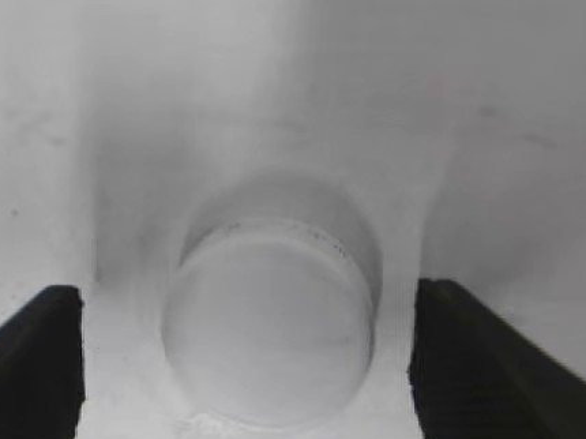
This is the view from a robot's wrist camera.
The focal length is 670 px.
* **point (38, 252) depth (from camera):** 0.135 metres
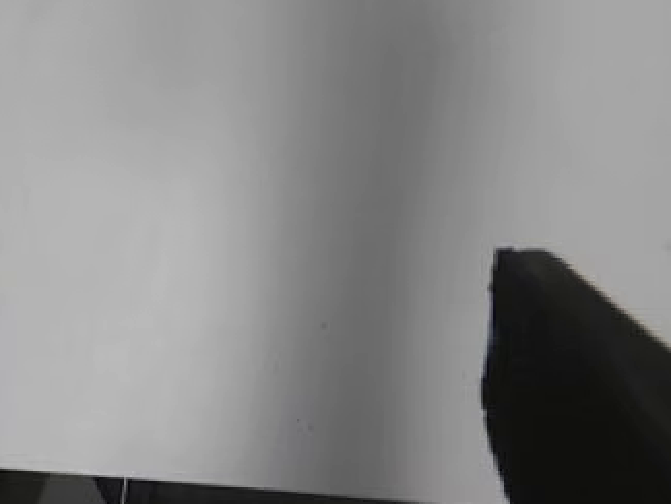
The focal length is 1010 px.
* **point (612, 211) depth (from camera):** 0.378 metres
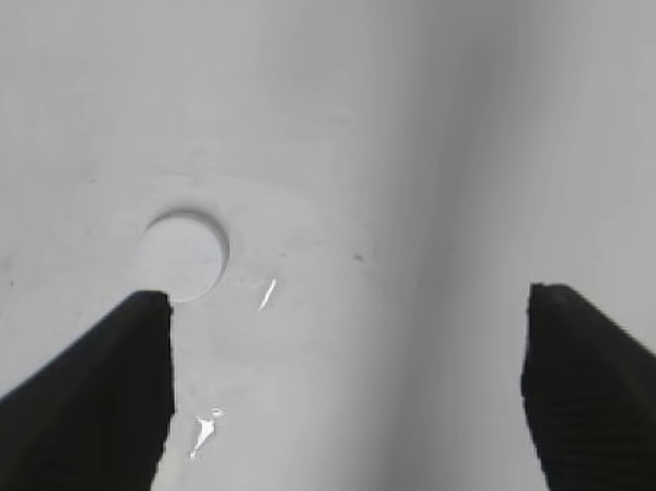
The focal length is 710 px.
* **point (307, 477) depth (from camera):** 0.362 metres
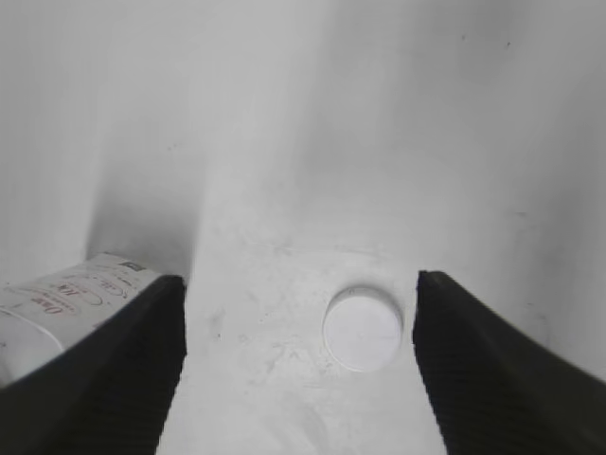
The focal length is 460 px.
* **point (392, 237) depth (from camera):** 0.235 metres
